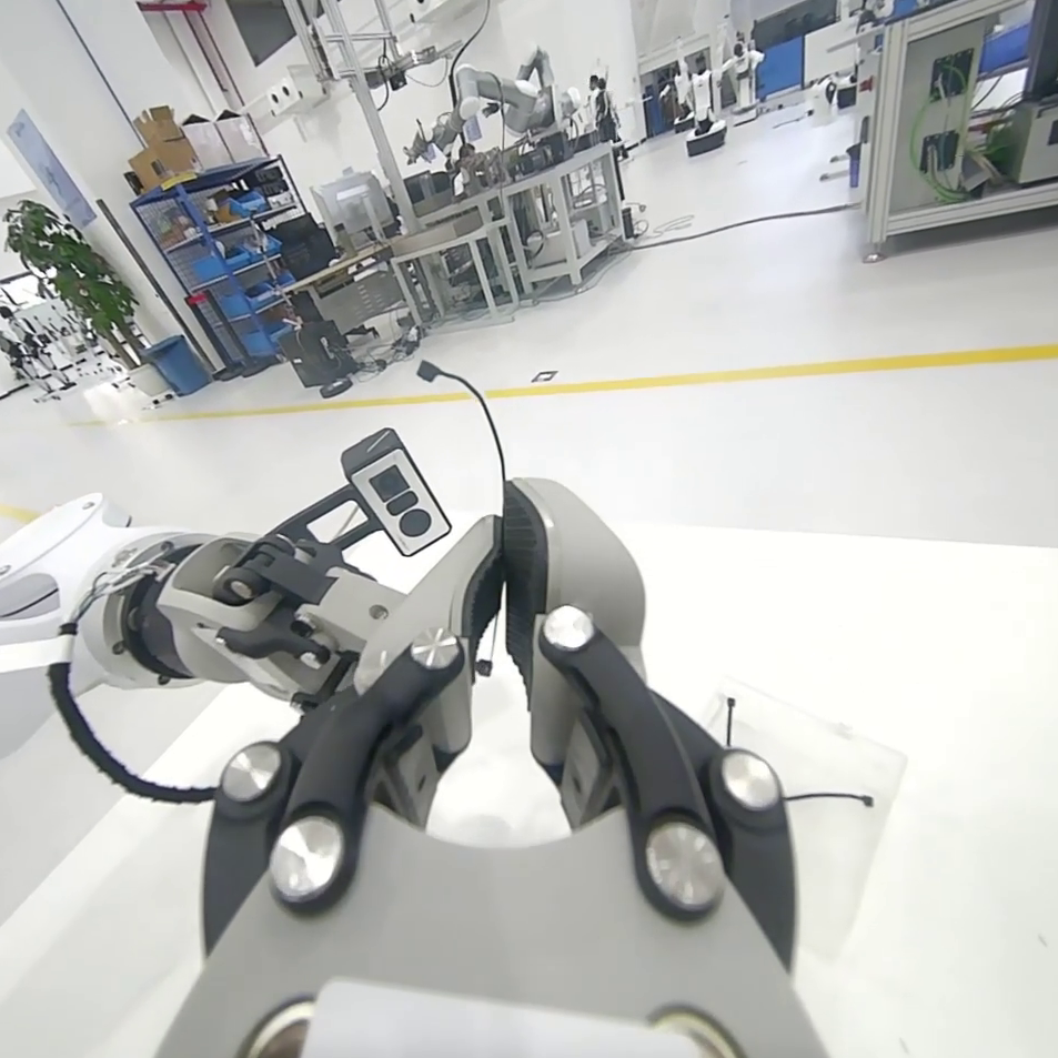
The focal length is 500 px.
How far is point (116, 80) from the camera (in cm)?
384.5
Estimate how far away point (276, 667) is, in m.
0.19
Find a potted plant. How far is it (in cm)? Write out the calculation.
Pixel: (64, 265)
Edges: (61, 299), (105, 259)
Apparent span = √((105 - 61)² + (299 - 259)²) = 59 px
Real span ≈ 51.7 cm
Depth = focal length × real span / apparent span = 500 × 51.7 / 59 = 438.1 cm
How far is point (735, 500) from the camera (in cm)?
151.9
